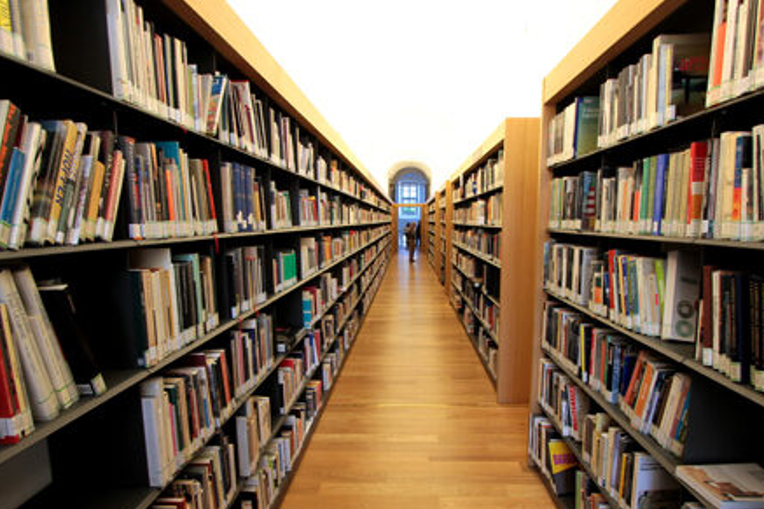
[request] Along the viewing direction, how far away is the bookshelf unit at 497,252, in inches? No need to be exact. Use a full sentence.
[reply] The bookshelf unit at 497,252 is at a depth of 144 inches.
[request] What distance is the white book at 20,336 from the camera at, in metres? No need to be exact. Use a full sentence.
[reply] Seen from the camera, the white book at 20,336 lies at a depth of 0.92 metres.
